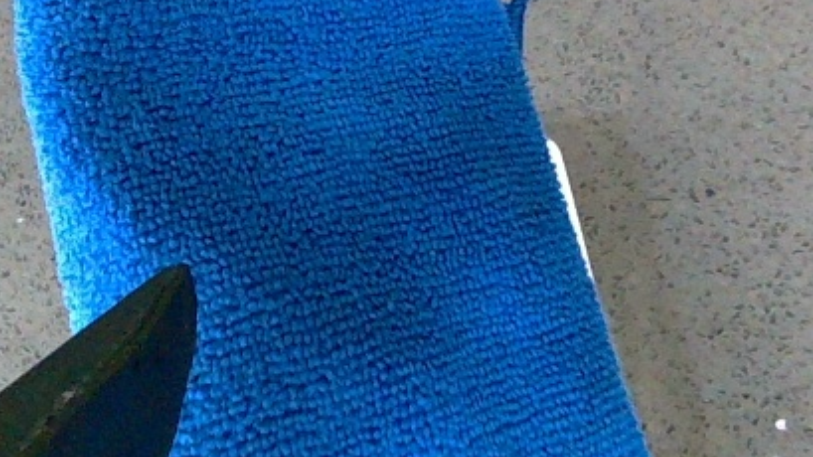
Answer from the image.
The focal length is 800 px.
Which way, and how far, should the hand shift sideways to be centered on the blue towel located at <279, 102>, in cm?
3.8 to the left
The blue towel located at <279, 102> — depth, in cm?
14.8
